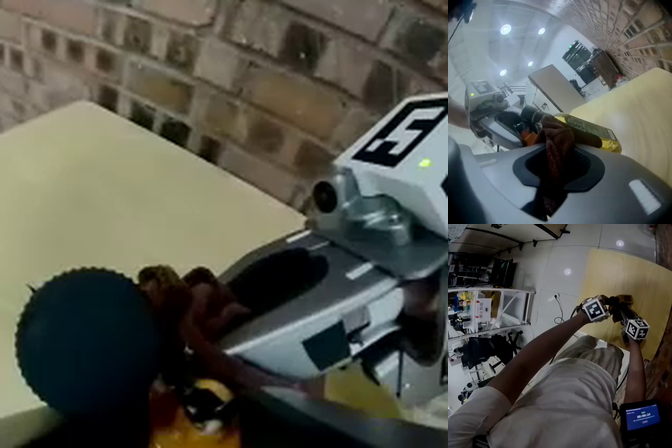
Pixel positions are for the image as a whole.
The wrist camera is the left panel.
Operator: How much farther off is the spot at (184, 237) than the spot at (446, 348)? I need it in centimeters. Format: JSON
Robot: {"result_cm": 22.6}
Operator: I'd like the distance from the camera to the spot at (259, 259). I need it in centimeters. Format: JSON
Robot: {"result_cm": 19.2}
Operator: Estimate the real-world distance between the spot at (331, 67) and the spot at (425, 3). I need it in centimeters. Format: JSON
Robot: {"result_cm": 11.9}
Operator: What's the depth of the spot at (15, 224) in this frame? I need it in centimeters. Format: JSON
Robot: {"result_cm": 29.2}
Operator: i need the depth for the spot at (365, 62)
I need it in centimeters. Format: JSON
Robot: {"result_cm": 32.0}
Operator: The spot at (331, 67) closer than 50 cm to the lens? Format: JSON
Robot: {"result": true}
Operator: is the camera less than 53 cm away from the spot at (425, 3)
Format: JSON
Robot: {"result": true}
